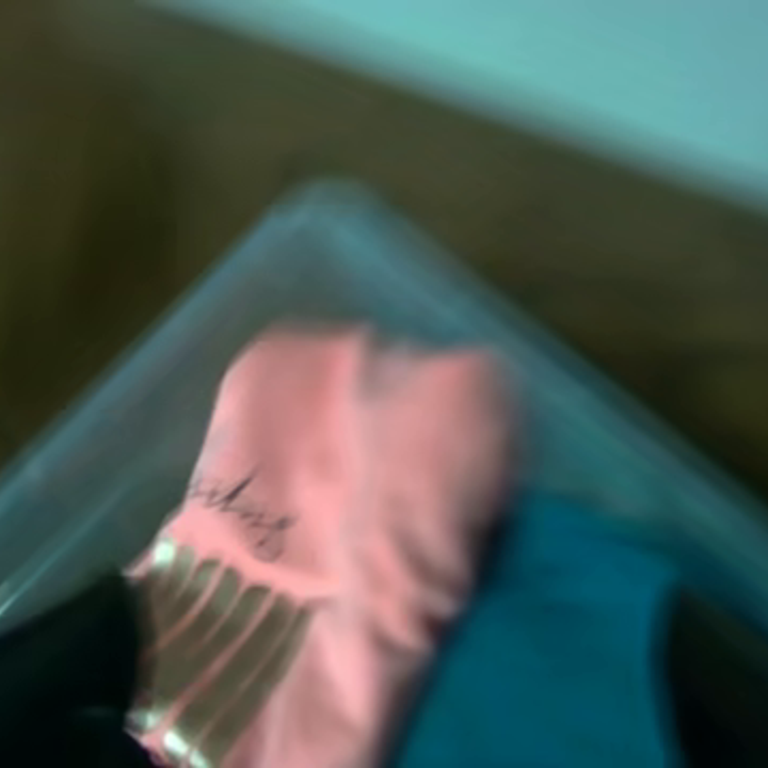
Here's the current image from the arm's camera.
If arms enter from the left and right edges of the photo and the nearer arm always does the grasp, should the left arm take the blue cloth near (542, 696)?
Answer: no
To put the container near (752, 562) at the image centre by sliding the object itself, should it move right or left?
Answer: left
